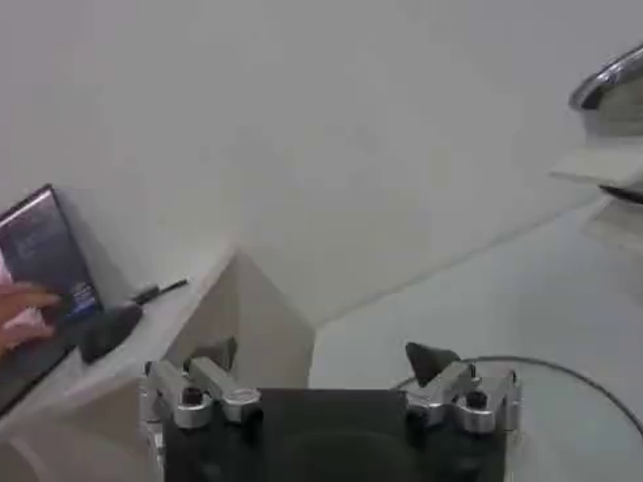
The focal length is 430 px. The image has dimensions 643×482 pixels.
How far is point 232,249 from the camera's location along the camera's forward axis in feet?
2.338

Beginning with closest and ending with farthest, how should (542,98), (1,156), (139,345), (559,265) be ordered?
(139,345)
(559,265)
(542,98)
(1,156)

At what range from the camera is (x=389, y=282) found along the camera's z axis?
0.721 meters

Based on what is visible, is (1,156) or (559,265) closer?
(559,265)

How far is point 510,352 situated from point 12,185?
0.797 metres

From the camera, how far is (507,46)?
59.9cm

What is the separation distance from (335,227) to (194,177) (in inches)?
9.47

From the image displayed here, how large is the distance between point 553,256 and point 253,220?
0.440m

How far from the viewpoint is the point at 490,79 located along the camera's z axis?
0.614 meters

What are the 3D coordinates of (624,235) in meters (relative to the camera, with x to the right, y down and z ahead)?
(0.222, -0.004, 0.323)

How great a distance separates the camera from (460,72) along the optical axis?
0.614 m

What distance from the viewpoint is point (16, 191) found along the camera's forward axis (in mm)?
715

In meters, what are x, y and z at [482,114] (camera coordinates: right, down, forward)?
(0.231, -0.181, 0.630)

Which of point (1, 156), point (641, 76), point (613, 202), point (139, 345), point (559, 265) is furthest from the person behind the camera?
point (1, 156)

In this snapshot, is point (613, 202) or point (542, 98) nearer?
point (613, 202)

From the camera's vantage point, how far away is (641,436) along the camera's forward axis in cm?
32.8

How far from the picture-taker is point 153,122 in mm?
663

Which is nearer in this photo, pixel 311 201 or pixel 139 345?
pixel 139 345

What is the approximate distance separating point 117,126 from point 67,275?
0.262 m

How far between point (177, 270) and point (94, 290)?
139mm

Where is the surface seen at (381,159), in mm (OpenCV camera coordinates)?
(91, -123, 659)

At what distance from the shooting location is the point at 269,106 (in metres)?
0.645

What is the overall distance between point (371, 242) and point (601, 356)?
361mm
